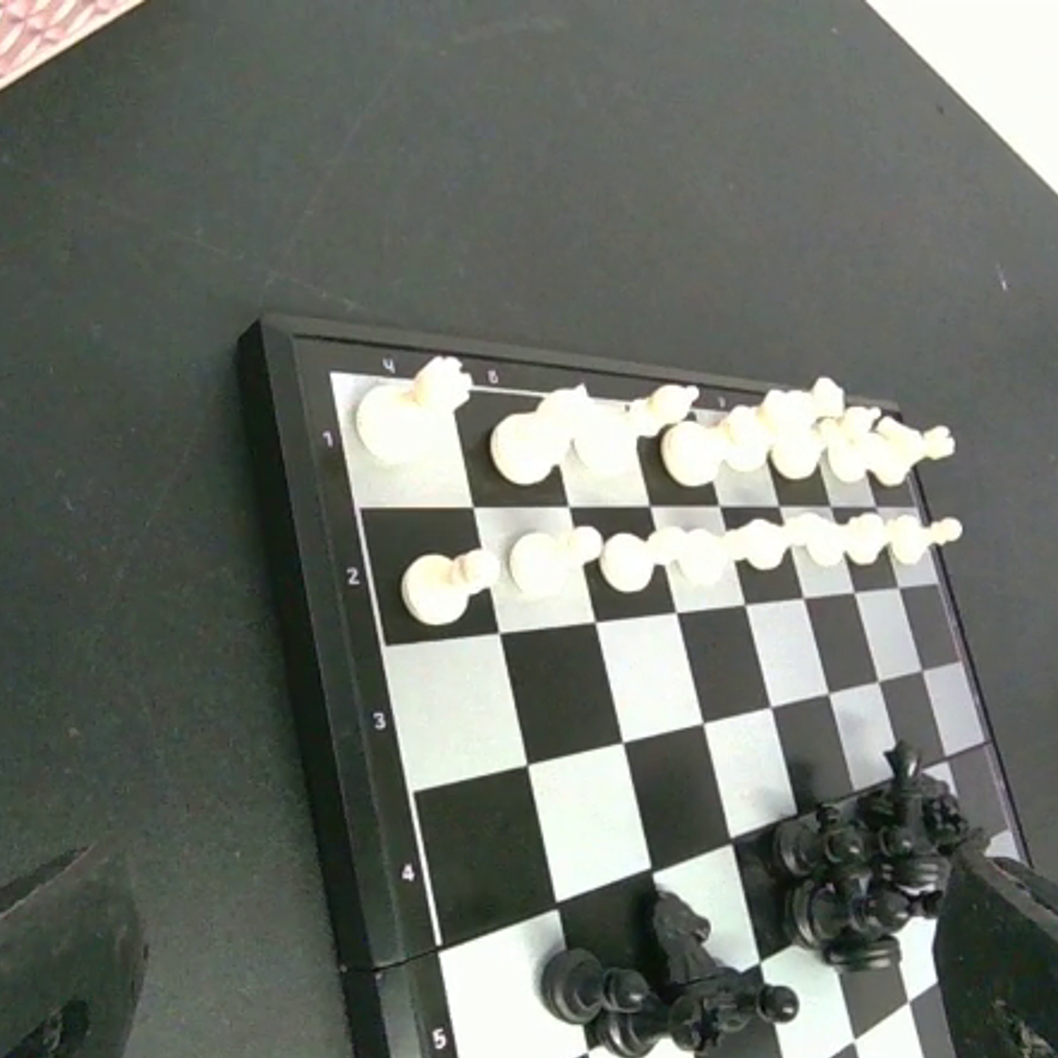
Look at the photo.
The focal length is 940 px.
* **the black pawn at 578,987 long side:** 2 centimetres
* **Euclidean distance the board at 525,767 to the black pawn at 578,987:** 5 centimetres
